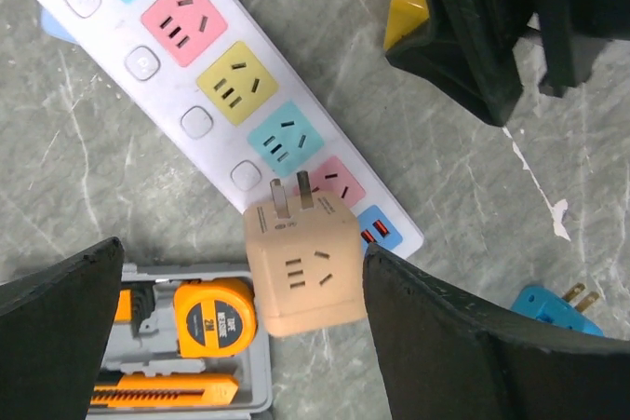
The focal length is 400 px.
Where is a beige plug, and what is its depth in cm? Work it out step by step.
Location: (305, 256)
Edge pixels: (294, 196), (320, 328)
Size in the image = sqrt((320 - 294)^2 + (328 - 196)^2) = 135 px
Actual size ≈ 7.0 cm
Distance = focal length * actual size / size in the image = 400 * 7.0 / 135 = 20.7 cm
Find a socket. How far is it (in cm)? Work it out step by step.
Location: (236, 84)
Edge pixels: (217, 60), (258, 106)
Size in the image = sqrt((258 - 217)^2 + (106 - 60)^2) = 62 px
Actual size ≈ 3.4 cm
Distance = focal length * actual size / size in the image = 400 * 3.4 / 62 = 21.9 cm
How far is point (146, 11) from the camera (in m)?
0.207
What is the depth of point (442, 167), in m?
0.278
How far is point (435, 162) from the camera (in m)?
0.277
